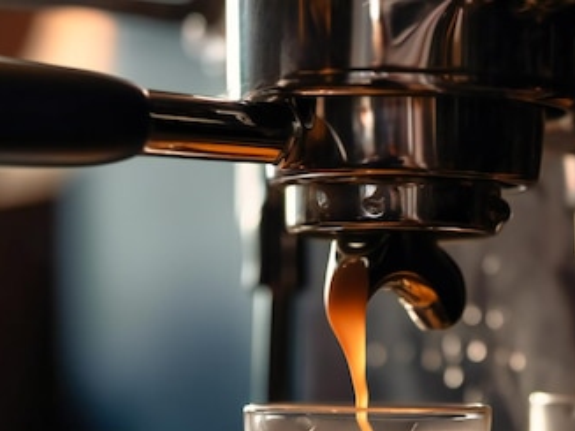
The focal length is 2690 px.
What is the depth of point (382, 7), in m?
0.74
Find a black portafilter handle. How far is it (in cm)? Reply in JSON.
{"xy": [72, 116], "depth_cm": 70.3}
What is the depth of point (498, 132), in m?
0.76
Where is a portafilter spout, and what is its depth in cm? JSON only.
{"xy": [408, 275], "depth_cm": 77.7}
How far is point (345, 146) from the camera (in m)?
0.75
